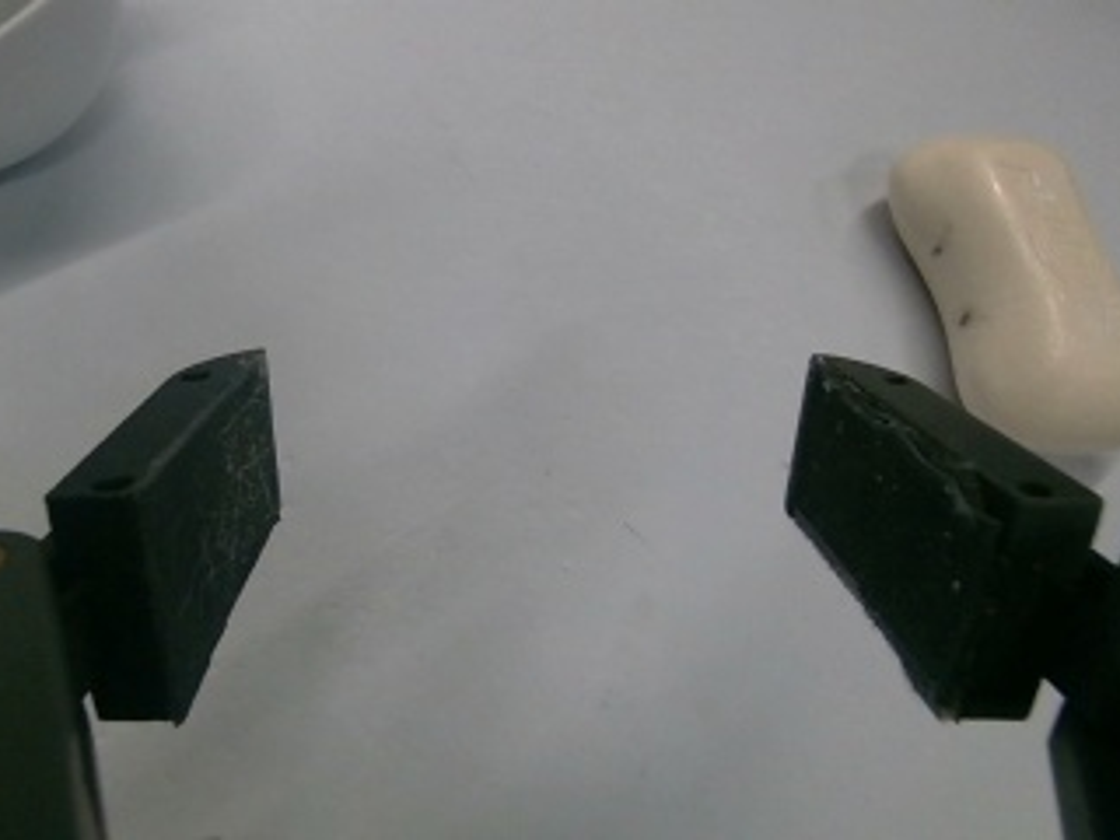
Query: how long the soap bar at pixel 1034,292 is?
Result: Taking its longest dimension, the soap bar at pixel 1034,292 measures about 9.2 centimetres.
Query: How far is the soap bar at pixel 1034,292 from me, looking through this camera?
Result: The distance between the camera and the soap bar at pixel 1034,292 comes out to 18.1 centimetres.
